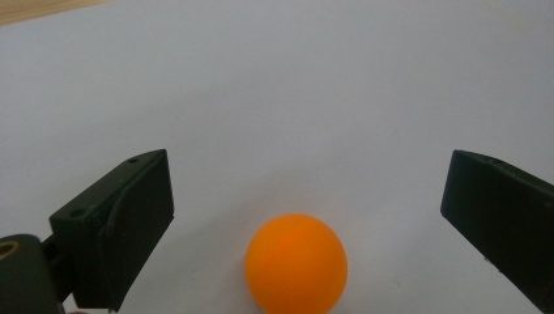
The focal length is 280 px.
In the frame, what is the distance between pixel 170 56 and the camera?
187 millimetres

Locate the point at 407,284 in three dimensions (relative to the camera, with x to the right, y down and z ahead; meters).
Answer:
(0.062, 0.061, 0.135)

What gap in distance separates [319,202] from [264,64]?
0.333 feet

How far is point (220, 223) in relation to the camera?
0.139 m

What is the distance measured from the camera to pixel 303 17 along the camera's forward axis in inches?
8.72

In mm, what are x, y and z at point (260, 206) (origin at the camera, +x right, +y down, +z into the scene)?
(-8, 25, 146)

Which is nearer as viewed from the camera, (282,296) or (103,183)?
(103,183)

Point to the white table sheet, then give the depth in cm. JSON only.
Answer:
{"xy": [294, 85], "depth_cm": 18.7}

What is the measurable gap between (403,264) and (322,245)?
0.061m

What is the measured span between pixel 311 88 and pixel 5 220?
17.5cm

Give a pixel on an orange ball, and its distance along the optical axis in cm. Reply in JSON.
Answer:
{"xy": [297, 262], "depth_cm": 10.0}

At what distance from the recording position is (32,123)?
154 millimetres

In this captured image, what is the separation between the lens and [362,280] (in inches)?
5.26

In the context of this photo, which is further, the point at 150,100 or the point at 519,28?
the point at 519,28

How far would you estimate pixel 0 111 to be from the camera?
0.509 feet

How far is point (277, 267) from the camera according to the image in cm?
10.0

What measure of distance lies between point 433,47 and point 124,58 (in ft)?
0.742

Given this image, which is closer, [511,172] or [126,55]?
[511,172]

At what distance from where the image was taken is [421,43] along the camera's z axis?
8.77 inches
